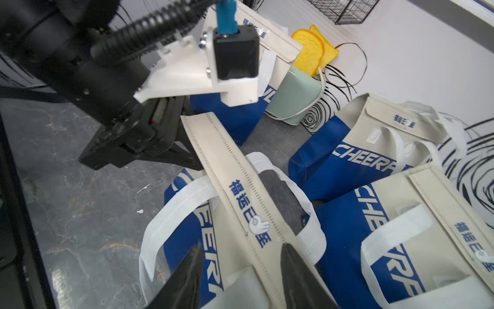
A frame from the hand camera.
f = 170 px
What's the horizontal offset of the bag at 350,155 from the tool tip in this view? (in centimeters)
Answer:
21.3 centimeters to the right.
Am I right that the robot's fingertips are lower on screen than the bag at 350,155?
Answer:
Yes.
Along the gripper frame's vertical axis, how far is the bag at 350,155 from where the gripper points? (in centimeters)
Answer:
6.7 centimeters down.
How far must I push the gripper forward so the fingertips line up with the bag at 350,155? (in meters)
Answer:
0.243 meters.
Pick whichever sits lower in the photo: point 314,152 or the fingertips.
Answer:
The fingertips.
